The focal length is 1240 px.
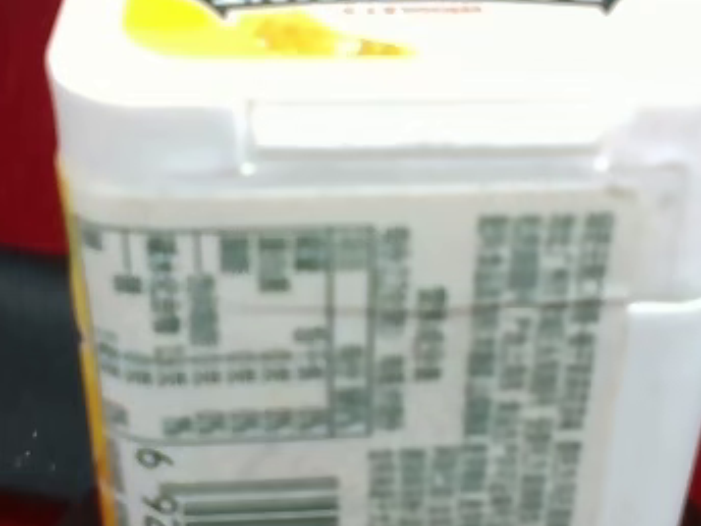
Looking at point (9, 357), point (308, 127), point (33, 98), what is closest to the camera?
point (308, 127)

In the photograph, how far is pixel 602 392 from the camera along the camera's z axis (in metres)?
0.08

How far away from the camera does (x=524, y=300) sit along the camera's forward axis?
0.234 ft

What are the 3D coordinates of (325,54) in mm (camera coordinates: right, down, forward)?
(-1, -12, 69)

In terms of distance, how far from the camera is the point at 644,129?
6.6 centimetres

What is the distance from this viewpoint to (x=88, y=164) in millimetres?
65

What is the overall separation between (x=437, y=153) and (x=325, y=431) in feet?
0.07

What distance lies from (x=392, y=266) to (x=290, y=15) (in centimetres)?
1.6

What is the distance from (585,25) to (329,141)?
0.02 meters

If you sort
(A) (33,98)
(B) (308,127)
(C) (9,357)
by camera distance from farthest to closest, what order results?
(A) (33,98), (C) (9,357), (B) (308,127)

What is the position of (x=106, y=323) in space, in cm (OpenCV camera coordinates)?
(-1.4, 0.3, 7.1)

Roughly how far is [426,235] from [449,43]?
0.01m

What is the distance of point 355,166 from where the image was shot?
0.07m

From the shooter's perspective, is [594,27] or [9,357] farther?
[9,357]

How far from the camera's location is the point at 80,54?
6.7 centimetres

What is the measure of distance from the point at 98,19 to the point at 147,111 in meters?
0.01

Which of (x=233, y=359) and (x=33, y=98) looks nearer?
(x=233, y=359)

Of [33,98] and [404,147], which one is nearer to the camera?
[404,147]

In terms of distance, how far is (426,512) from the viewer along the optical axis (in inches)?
3.16

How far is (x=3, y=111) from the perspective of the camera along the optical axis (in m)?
0.40

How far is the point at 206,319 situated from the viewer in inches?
2.77

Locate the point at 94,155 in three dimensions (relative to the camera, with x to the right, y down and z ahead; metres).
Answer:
(-0.013, -0.006, 0.065)
